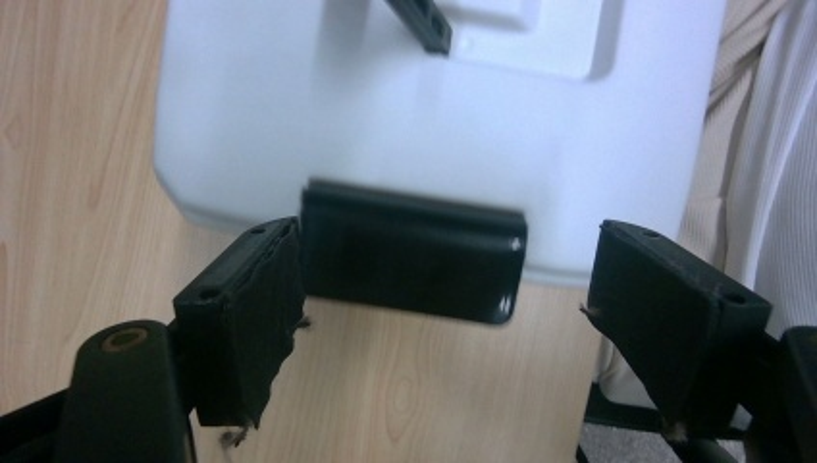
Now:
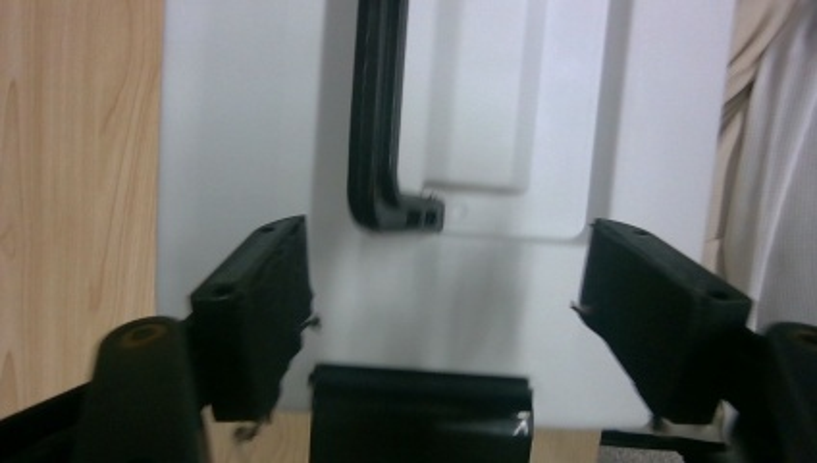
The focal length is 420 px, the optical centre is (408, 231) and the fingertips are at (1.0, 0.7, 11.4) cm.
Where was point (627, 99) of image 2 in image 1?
out of view
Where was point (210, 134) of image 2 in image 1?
out of view
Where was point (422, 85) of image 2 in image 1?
out of view
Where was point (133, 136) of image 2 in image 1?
[150, 36]
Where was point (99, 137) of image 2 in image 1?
[115, 35]
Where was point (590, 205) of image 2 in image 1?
[597, 48]
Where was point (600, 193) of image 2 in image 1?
[607, 36]
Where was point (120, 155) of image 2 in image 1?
[134, 53]
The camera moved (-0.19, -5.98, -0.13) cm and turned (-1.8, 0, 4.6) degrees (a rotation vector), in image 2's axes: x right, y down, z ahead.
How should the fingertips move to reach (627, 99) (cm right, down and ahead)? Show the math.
Same point in image 1: out of view, so can't triangulate
Depth by eye ≈ 13.2 cm
Right of the camera = (x − centre x) × depth ÷ focal length = (627 − 408) × 13.2 ÷ 420 = 6.9 cm
Down from the camera = (y − centre y) × depth ÷ focal length = (99 − 231) × 13.2 ÷ 420 = -4.1 cm
From the fingertips = (right, down, depth) − fingertips = (6.9, -4.1, 13.2) − (1.0, 0.7, 11.4) = (5.9, -4.8, 1.8) cm
Is that point where the fingertips would close? no
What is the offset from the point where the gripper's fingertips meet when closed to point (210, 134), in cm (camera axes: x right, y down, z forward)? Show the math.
Same point in image 1: out of view, so can't triangulate
Depth by eye ≈ 12.5 cm
Right of the camera = (x − centre x) × depth ÷ focal length = (210 − 408) × 12.5 ÷ 420 = -5.9 cm
Down from the camera = (y − centre y) × depth ÷ focal length = (134 − 231) × 12.5 ÷ 420 = -2.9 cm
From the fingertips = (right, down, depth) − fingertips = (-5.9, -2.9, 12.5) − (1.0, 0.7, 11.4) = (-6.9, -3.6, 1.1) cm
Is that point where the fingertips would close? no
